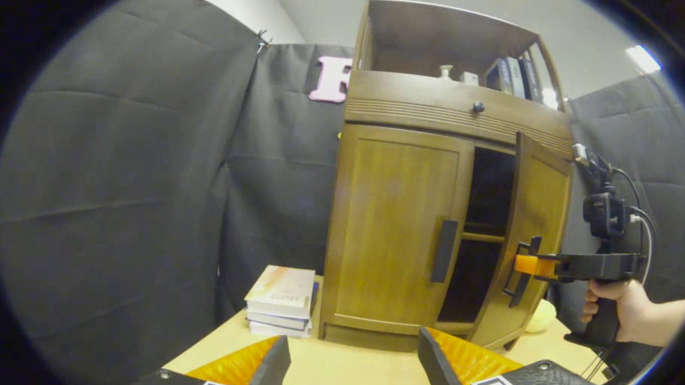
> Report the depth value at the dark vertical handle at <446, 250>. (Unit: m)
0.463 m.
> Is the brown wooden shoe cabinet at <441, 119> farther from the camera than the surface at <272, 301>? Write 1 for yes and 0 for no.
0
> From where the camera stands, is the surface at <170, 183> or the surface at <433, 277> closer?
The surface at <433, 277>.
> I'd like the distance from the camera to the surface at <372, 318>. (Unit: m)
0.532 m.
> How far does the camera sit from the surface at <447, 70> (m)?
0.691 m.
> What's the camera's distance to the surface at <294, 272> (m)?
0.815 m.
> The surface at <479, 107> — depth (m)?
0.469 m.
> Could you work out the distance between the dark vertical handle at <446, 250> and the brown wooden shoe cabinet at <441, 119> (m)?
0.331 m.
